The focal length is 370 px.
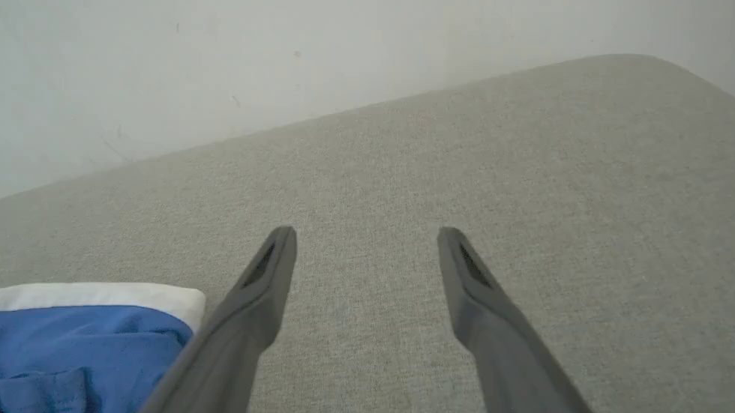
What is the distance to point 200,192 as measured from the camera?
1.218 feet

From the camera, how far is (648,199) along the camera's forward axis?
0.243 metres

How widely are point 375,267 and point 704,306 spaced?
0.597ft

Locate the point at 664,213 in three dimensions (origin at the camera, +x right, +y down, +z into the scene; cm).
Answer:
(19.1, 0.5, 23.3)

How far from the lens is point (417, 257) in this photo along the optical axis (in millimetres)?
248

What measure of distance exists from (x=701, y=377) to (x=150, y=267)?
14.12 inches

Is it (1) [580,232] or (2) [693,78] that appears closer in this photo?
(1) [580,232]

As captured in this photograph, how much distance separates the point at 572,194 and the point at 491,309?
0.220 metres

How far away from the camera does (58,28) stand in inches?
20.31

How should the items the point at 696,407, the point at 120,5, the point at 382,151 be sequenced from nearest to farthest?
1. the point at 696,407
2. the point at 382,151
3. the point at 120,5

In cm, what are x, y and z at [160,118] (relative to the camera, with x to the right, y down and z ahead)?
(-35.3, -15.1, 62.4)

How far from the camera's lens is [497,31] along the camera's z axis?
527 millimetres

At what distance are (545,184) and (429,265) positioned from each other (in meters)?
0.111

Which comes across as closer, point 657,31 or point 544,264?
point 544,264

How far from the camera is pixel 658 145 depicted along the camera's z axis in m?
0.280

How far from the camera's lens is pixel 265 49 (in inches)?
21.37

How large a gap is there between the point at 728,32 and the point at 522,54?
31.7 centimetres

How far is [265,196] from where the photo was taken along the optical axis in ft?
1.101

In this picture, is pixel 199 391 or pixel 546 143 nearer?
pixel 199 391

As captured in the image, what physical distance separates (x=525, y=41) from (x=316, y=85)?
12.82 inches

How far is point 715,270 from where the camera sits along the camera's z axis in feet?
0.660

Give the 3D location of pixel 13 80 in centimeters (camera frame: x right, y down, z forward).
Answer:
(-57.3, -20.3, 57.0)

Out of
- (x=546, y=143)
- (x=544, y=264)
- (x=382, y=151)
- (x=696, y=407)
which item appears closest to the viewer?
(x=696, y=407)
